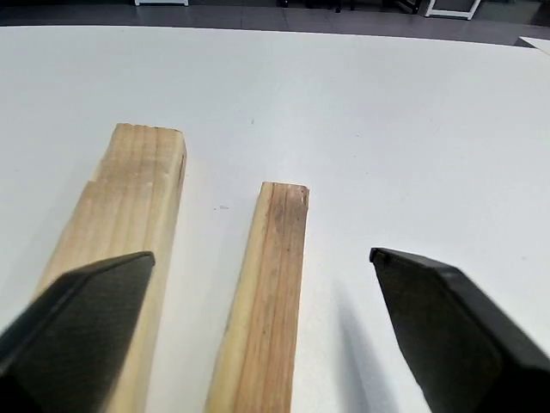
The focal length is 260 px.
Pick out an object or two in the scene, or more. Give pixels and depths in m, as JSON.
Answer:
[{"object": "crossbar", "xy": [261, 302], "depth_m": 0.099}]

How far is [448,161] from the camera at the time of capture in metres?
0.176

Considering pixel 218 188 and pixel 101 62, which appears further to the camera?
pixel 101 62

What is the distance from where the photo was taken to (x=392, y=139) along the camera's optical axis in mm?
186

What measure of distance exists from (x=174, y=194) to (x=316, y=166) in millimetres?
90

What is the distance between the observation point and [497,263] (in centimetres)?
13.5

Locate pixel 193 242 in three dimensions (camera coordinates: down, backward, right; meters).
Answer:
(0.008, -0.133, -0.040)

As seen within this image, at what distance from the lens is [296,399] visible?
98 millimetres

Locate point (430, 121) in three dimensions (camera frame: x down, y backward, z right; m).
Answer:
(-0.081, -0.201, 0.122)

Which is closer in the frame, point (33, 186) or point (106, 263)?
point (106, 263)

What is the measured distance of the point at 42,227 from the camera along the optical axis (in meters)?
0.136

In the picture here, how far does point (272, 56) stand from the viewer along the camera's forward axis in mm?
253

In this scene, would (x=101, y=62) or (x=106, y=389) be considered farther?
(x=101, y=62)

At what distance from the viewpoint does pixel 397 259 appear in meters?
0.085

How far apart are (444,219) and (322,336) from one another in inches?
3.95

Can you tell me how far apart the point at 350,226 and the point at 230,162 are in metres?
0.085

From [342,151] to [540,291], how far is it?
130 mm

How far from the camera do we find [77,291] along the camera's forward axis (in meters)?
0.060
